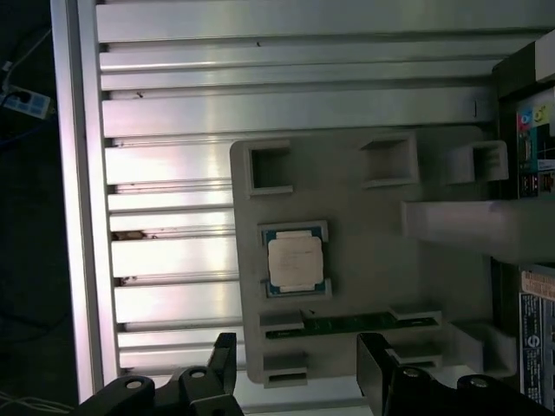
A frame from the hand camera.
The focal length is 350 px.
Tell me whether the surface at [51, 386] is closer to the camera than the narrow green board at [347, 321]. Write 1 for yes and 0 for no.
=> 0
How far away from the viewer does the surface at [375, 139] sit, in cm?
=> I'd say 25.7 cm.
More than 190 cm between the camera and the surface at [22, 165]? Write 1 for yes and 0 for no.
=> 0
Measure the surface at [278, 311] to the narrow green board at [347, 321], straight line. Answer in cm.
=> That's roughly 5.8 cm.
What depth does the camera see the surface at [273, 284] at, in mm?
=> Close to 275 mm.
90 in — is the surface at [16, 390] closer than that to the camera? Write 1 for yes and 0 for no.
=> 1
